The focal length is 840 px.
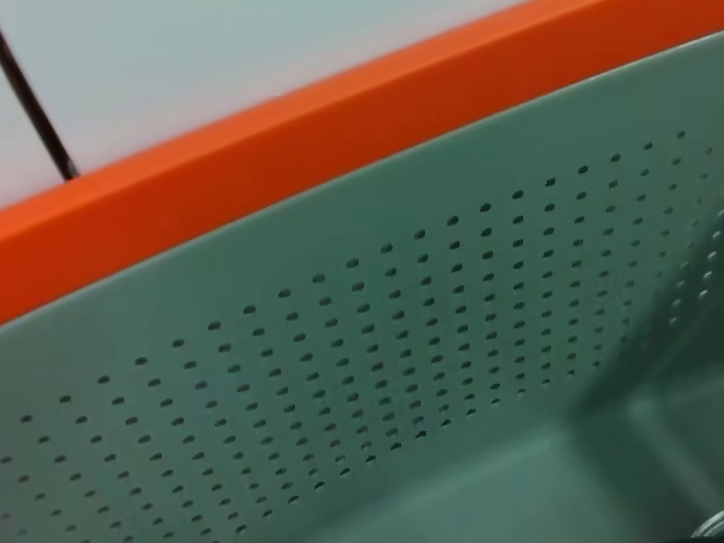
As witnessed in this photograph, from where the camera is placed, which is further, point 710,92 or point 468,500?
point 468,500

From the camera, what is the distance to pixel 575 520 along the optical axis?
306 mm

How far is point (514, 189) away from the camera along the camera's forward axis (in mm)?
226

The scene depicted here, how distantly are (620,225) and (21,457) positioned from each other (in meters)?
0.179

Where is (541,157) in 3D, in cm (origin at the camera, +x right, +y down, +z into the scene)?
(4.7, -3.0, 22.1)

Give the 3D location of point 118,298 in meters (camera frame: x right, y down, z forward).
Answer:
(-0.056, 0.006, 0.196)

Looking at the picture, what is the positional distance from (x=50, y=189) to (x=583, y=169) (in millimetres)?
137

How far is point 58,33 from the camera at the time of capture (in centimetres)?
16.3

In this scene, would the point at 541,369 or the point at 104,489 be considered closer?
the point at 104,489

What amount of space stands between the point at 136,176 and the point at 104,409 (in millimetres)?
71

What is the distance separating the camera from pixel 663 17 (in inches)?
8.04

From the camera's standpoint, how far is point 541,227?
9.50 inches

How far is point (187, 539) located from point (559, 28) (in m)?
0.195

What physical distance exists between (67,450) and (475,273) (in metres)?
0.121

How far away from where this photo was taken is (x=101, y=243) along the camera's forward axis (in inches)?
7.28

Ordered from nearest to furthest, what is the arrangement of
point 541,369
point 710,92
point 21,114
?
1. point 21,114
2. point 710,92
3. point 541,369

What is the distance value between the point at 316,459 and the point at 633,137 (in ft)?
0.464

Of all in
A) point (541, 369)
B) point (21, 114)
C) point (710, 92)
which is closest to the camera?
point (21, 114)

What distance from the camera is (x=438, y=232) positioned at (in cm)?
22.6

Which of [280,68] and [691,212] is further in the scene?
[691,212]

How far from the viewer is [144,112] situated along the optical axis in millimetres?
180

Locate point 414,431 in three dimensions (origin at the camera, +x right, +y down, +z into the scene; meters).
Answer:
(0.018, 0.055, 0.293)

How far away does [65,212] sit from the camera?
17.7 cm
